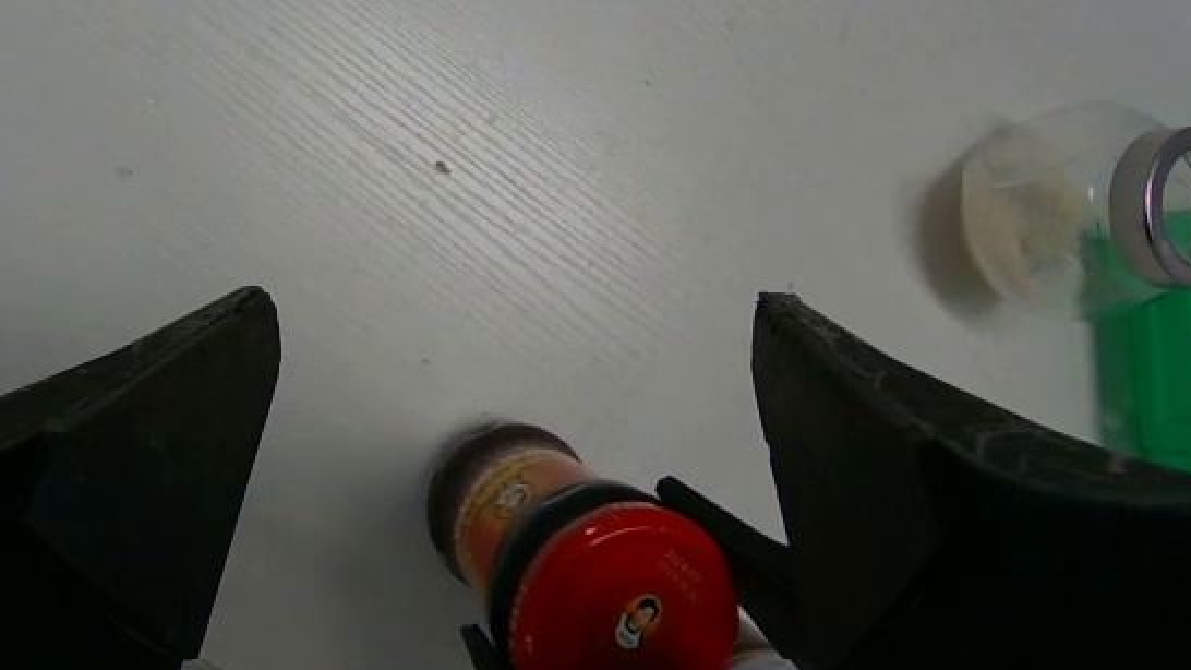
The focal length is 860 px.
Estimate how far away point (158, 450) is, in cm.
10.3
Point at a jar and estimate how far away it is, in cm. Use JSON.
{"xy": [1098, 206], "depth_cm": 35.5}
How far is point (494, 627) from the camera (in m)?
0.229
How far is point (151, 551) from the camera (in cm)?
10.1
